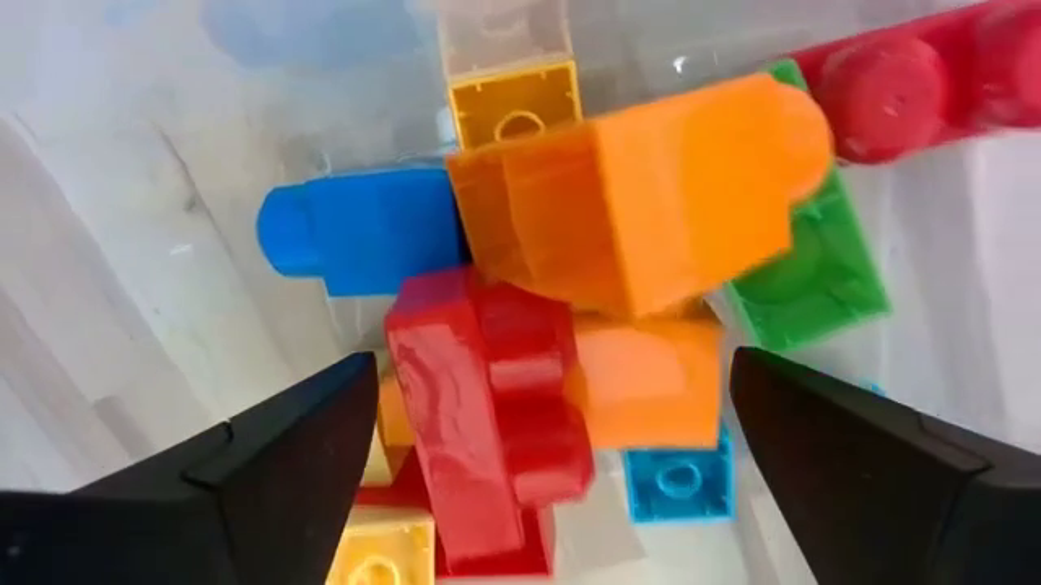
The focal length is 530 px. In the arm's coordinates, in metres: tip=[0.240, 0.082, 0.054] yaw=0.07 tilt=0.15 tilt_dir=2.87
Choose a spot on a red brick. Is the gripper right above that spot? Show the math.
Red brick: pixel (480, 405)
Where the gripper would land: (571, 367)
Offset right in the picture ≈ -0.019 m
Offset up in the picture ≈ -0.007 m
Picture right, in the arm's axes = (cos(yaw), sin(yaw)) = (cos(0.07), sin(0.07)) = (0.998, 0.070)
Picture up, in the arm's axes = (-sin(yaw), cos(yaw)) = (-0.070, 0.998)
Move = offset right · picture right + offset up · picture up = -0.019 · (0.998, 0.070) + (-0.007) · (-0.070, 0.998) = (-0.018, -0.008) m
New position = tip + move = (0.240, 0.082) + (-0.018, -0.008) = (0.222, 0.074) m
Distance to move = √((-0.018)² + (-0.008)²) = 0.01970 m
Lined up (within 0.02 m)? 0.01970 < 0.02, so yes
